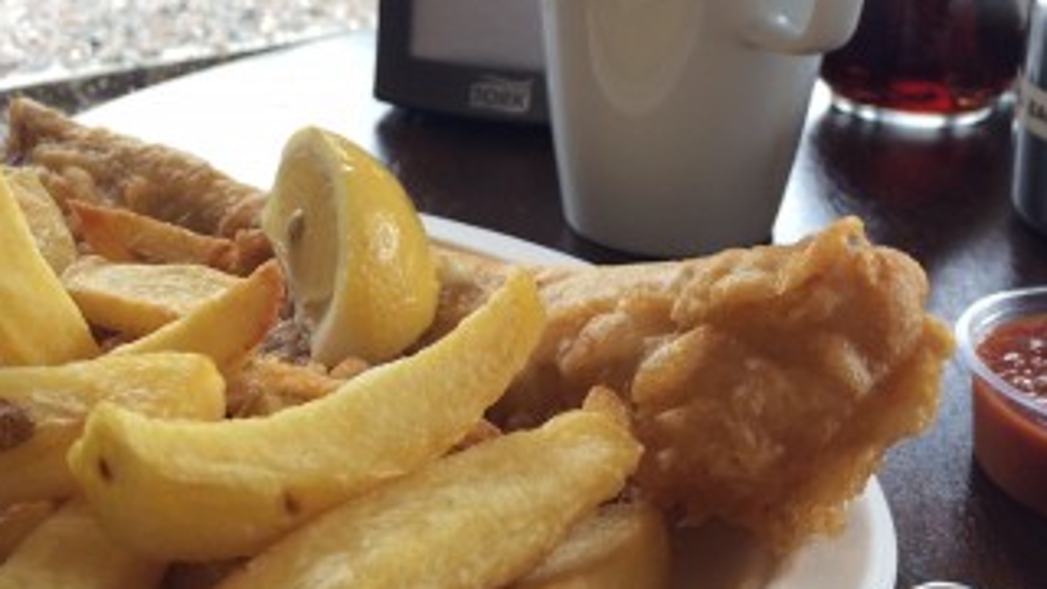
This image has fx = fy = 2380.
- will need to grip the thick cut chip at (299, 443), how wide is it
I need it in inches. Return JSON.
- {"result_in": 0.8}
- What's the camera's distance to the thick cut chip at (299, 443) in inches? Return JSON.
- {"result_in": 18.1}
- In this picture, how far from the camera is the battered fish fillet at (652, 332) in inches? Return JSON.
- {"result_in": 19.8}
